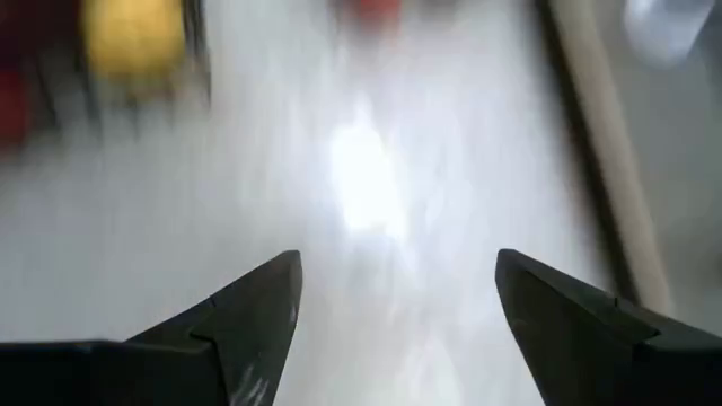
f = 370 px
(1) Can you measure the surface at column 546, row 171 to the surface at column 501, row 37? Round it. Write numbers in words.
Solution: Twelve centimetres
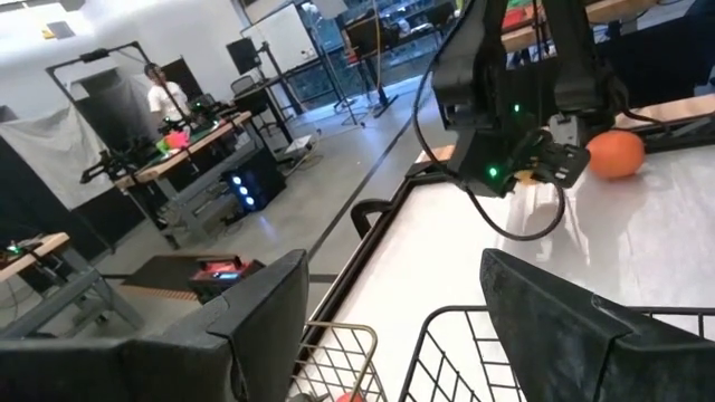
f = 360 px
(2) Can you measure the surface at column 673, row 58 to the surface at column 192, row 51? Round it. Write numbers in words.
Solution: Four hundred eighty-one centimetres
